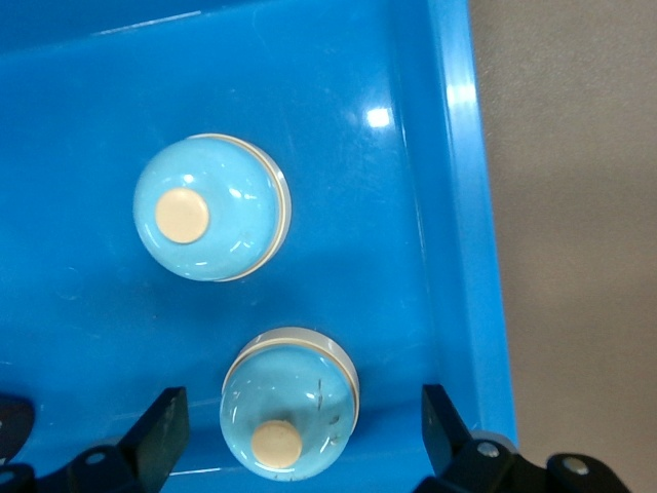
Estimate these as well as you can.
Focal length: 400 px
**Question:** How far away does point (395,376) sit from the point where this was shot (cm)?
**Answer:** It's about 18.9 centimetres away.

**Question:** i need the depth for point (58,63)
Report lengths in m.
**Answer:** It's about 0.179 metres away.

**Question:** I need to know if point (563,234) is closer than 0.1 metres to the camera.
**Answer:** Nope

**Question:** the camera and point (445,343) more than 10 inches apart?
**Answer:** Nope

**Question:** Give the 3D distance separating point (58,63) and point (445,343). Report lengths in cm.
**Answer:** roughly 21.6 centimetres

